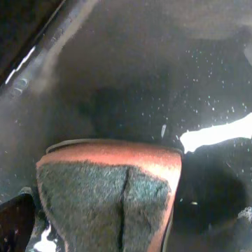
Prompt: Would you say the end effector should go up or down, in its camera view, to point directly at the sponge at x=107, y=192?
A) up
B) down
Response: A

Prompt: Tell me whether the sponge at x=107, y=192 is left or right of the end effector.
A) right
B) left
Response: B

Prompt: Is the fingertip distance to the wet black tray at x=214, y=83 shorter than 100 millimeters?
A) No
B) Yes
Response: B

